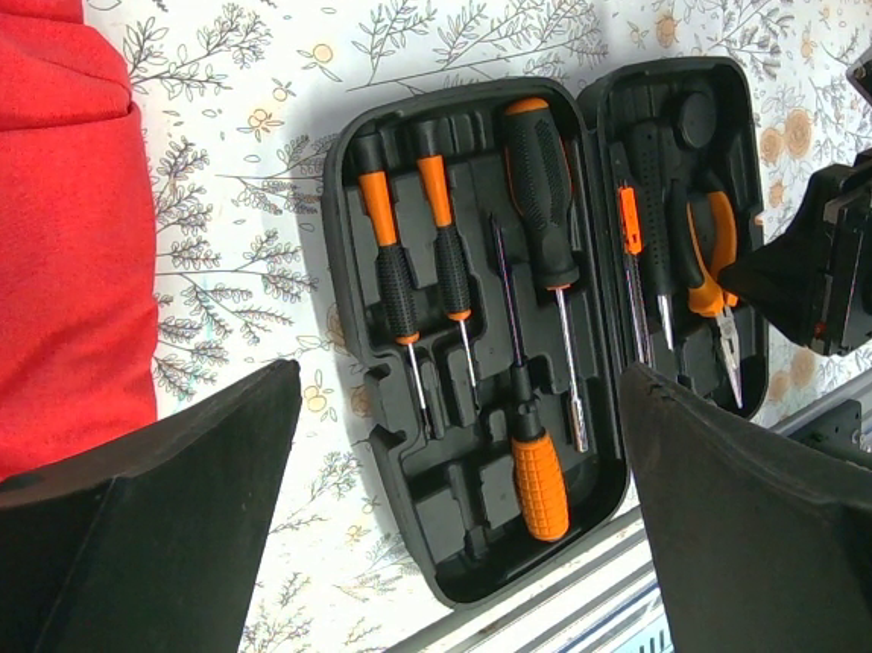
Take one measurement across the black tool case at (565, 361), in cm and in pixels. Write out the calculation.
True span ≈ 25.1 cm
Opposite edges: (525, 77), (589, 530)
Apparent span = √((589 - 525)² + (530 - 77)²) = 457 px
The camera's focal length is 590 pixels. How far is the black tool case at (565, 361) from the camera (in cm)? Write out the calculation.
Depth = focal length · true span / apparent span = 590 · 25.1 / 457 = 32.4 cm
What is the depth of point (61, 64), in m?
0.184
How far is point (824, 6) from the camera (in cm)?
47.5
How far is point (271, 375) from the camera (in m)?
0.131
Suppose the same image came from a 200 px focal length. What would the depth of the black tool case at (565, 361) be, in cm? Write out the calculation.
Depth = focal length · true span / apparent span = 200 · 25.1 / 457 = 11.0 cm
